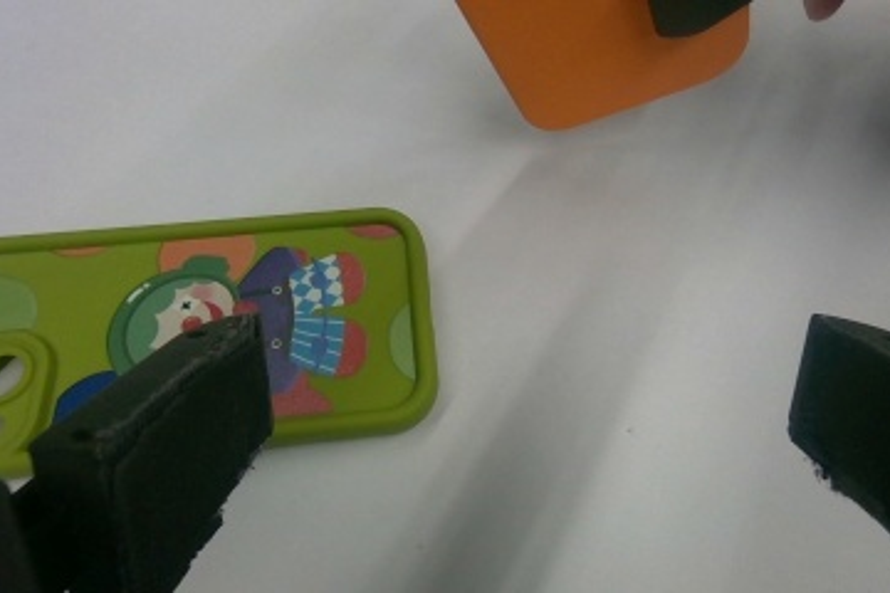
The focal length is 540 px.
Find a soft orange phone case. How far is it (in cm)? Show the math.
Position in the image: (584, 63)
Edge pixels: (495, 64), (730, 64)
Size in the image = 730 - 495 = 235 px
Physical size ~ 7.6 cm
Distance = focal length * physical size / size in the image = 540 * 7.6 / 235 = 17.5 cm
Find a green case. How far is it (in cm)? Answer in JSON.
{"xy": [75, 300], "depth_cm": 16.4}
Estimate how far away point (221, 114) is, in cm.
21.2
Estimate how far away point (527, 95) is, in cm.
17.7
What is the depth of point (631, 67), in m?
0.171
